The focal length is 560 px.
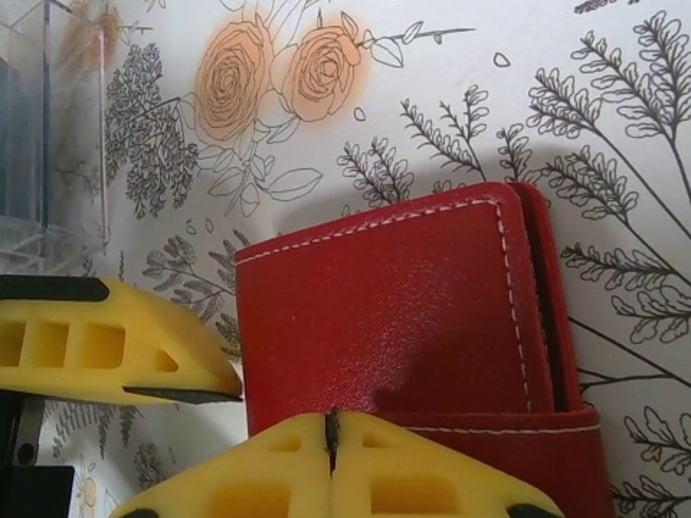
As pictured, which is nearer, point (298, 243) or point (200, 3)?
point (298, 243)

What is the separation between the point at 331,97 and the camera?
145mm

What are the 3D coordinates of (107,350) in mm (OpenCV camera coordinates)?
(-57, 22, 133)

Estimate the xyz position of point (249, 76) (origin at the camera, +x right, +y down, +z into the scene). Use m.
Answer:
(-0.030, -0.056, 0.169)

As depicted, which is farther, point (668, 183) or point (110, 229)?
point (110, 229)

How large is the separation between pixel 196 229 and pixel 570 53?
12.3 centimetres

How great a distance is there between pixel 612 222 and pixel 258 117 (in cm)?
10.4

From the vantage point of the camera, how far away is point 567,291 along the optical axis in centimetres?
10.3

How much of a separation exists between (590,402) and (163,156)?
16.0 cm

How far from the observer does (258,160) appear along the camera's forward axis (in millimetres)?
163

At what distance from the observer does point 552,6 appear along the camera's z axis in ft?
0.352

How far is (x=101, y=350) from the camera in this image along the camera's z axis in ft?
0.433

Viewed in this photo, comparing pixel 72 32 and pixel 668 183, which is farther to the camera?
pixel 72 32

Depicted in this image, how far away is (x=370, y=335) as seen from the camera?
0.110m

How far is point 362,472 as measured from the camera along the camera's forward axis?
72 mm

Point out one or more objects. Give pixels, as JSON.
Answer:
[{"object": "clear box", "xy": [75, 157]}]

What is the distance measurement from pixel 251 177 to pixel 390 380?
0.272ft

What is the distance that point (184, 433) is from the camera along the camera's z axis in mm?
178
